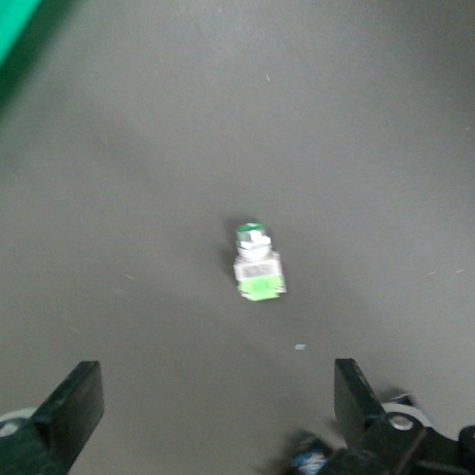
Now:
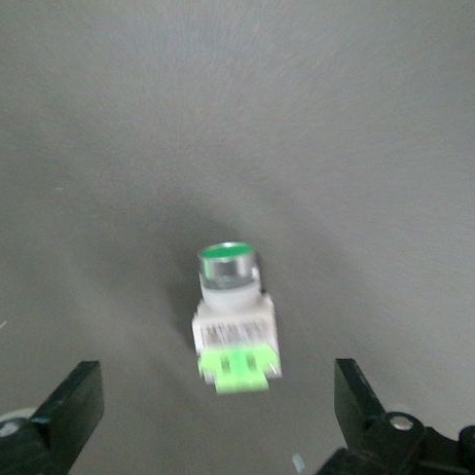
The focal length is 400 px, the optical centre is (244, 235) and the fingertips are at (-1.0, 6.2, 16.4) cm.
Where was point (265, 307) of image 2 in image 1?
[274, 257]
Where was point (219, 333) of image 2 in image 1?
[249, 271]
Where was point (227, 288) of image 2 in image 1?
[252, 248]
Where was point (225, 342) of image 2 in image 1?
[252, 276]
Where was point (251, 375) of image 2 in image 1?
[268, 292]
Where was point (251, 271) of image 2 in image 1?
[266, 239]
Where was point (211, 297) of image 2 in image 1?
[243, 253]
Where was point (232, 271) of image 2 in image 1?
[255, 239]
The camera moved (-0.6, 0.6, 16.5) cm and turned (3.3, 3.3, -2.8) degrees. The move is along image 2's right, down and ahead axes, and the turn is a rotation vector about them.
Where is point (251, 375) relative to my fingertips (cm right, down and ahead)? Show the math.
Same point in image 1: (268, 292)
Lens distortion: small
With the camera's turn undone = (268, 292) rotated by (-3.3, -3.3, 2.8) degrees = (242, 316)
Disparity in y = 316 - 375 = -59 px
Pixels from centre = 316 - 235 = 81 px
Depth = (focal length * move down - pixels from centre * move ahead) / disparity = (400 * 0.6 - 81 * 16.5) / (-59) = (240 - 1336.5) / (-59) = -1096.5 / (-59) = 18.6 cm
Right of the camera = (x - centre x) * depth / focal length = (251 - 244) * 18.6 / 400 = 0.3 cm
Down from the camera = (y - centre y) * depth / focal length = (375 - 235) * 18.6 / 400 = 6.5 cm
Offset = (right, down, depth) - fingertips = (0.3, 6.5, 18.6) - (-1.0, 6.2, 16.4) = (1.3, 0.3, 2.2) cm
Between the fingers? no
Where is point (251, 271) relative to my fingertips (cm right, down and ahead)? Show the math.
Same point in image 1: (266, 239)
Lens distortion: small, but the point shifts too little to triangulate reliably
Depth: about 17.9 cm
Right of the camera = (x - centre x) * depth / focal length = (251 - 244) * 17.9 / 400 = 0.3 cm
Down from the camera = (y - centre y) * depth / focal length = (271 - 235) * 17.9 / 400 = 1.6 cm
Offset = (right, down, depth) - fingertips = (0.3, 1.6, 17.9) - (-1.0, 6.2, 16.4) = (1.3, -4.6, 1.5) cm
Between the fingers? no
